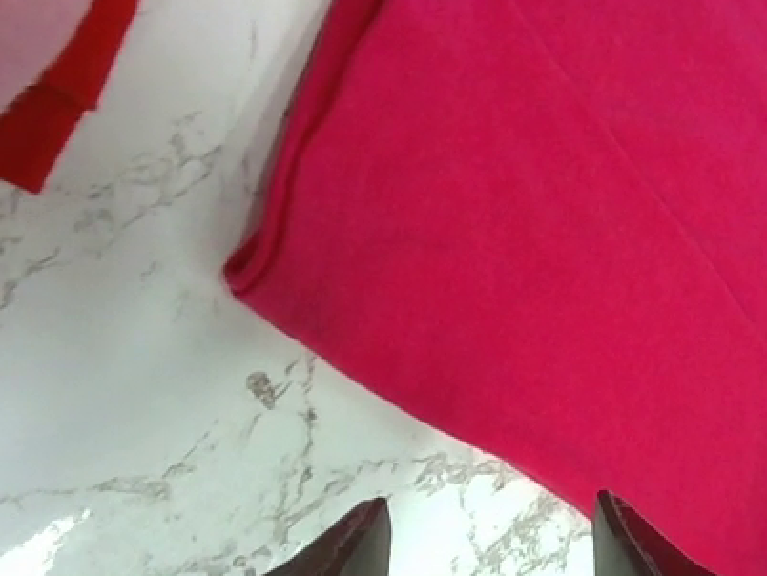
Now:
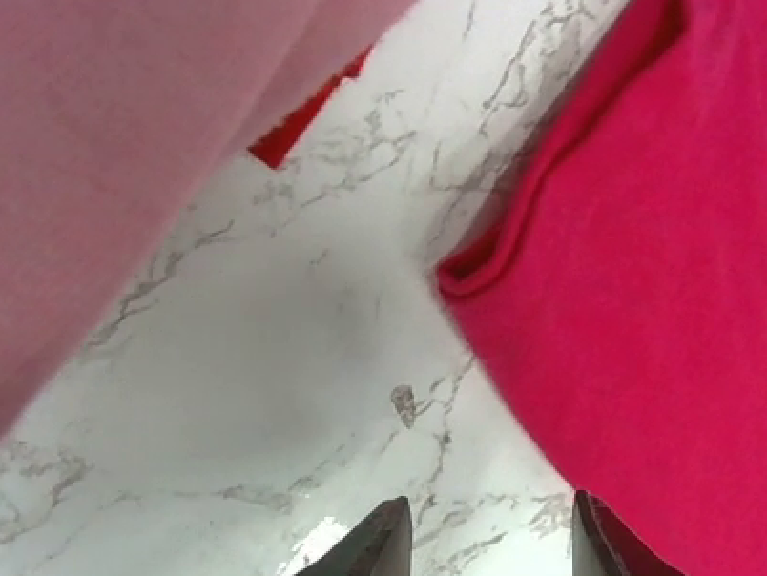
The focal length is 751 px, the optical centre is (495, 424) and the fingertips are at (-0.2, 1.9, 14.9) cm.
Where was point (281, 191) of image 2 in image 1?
[100, 215]
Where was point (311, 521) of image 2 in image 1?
[191, 503]
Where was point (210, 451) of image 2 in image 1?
[78, 451]
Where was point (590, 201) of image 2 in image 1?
[357, 166]
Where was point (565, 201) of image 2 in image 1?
[327, 174]
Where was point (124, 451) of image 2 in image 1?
out of view
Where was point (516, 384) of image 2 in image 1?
[337, 351]
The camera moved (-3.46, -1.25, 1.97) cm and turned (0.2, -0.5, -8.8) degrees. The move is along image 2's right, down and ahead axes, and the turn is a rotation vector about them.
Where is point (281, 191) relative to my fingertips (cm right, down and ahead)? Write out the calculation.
In image 1: (100, 215)
Lens distortion: small
With the camera's turn undone = (100, 215) rotated by (-0.2, 0.5, 8.8) degrees = (145, 162)
Parallax in x = 145 - 281 = -136 px
Pixels from centre = 145 - 495 = -350 px
Depth = (focal length * move right - pixels from centre * move ahead) / parallax = (751 * (-3.46) - (-350) * 1.97) / (-136) = (-2598.46 - (-689.5)) / (-136) = -1908.96 / (-136) = 14.0 cm
Right of the camera = (x - centre x) * depth / focal length = (281 - 495) * 14.0 / 751 = -4.0 cm
Down from the camera = (y - centre y) * depth / focal length = (191 - 424) * 14.0 / 751 = -4.3 cm
From the fingertips = (right, down, depth) - fingertips = (-4.0, -4.3, 14.0) - (-0.2, 1.9, 14.9) = (-3.8, -6.2, -0.9) cm
Between the fingers? no
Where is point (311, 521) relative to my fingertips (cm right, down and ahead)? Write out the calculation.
In image 1: (191, 503)
Lens distortion: small
With the camera's turn undone = (191, 503) rotated by (-0.2, 0.5, 8.8) degrees = (190, 459)
Parallax in x = 190 - 311 = -121 px
Pixels from centre = 190 - 495 = -305 px
Depth = (focal length * move right - pixels from centre * move ahead) / parallax = (751 * (-3.46) - (-305) * 1.97) / (-121) = (-2598.46 - (-600.85)) / (-121) = -1997.61 / (-121) = 16.5 cm
Right of the camera = (x - centre x) * depth / focal length = (311 - 495) * 16.5 / 751 = -4.0 cm
Down from the camera = (y - centre y) * depth / focal length = (521 - 424) * 16.5 / 751 = 2.1 cm
From the fingertips = (right, down, depth) - fingertips = (-4.0, 2.1, 16.5) - (-0.2, 1.9, 14.9) = (-3.8, 0.2, 1.6) cm
Between the fingers? maybe
